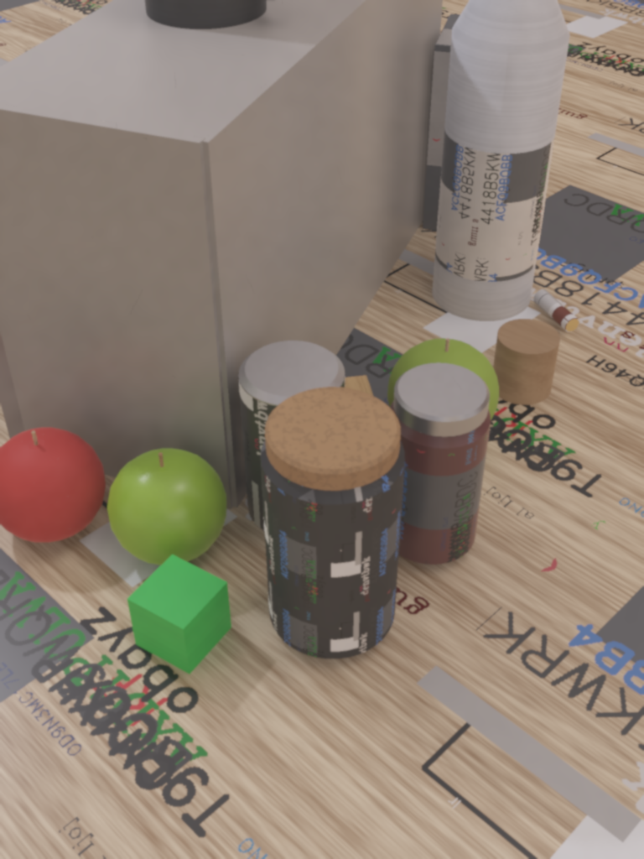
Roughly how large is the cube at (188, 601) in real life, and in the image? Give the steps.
True span ≈ 6.1 cm
Endpoints: (146, 649), (212, 575)
Span in the image = √((212 − 146)² + (649 − 575)²) = 99 px
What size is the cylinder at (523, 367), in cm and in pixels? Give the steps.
True span ≈ 6.7 cm
Endpoints: (517, 404), (531, 319)
Span in the image = √((531 − 517)² + (404 − 319)²) = 86 px
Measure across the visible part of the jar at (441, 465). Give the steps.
True span ≈ 13.2 cm
Endpoints: (438, 363), (445, 562)
Span in the image = √((445 − 438)² + (562 − 363)²) = 199 px
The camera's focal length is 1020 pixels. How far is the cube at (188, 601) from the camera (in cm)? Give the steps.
Depth = focal length × true span ÷ span in the image = 1020 × 6.1 ÷ 99 = 62.8 cm
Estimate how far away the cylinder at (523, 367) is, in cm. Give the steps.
Depth = focal length × true span ÷ span in the image = 1020 × 6.7 ÷ 86 = 79.5 cm
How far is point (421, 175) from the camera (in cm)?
97.9
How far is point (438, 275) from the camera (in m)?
0.893
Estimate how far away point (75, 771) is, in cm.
55.7
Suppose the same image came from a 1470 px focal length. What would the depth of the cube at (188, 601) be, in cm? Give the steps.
Depth = focal length × true span ÷ span in the image = 1470 × 6.1 ÷ 99 = 90.6 cm
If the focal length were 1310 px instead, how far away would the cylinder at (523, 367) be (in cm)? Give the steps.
Depth = focal length × true span ÷ span in the image = 1310 × 6.7 ÷ 86 = 102.1 cm
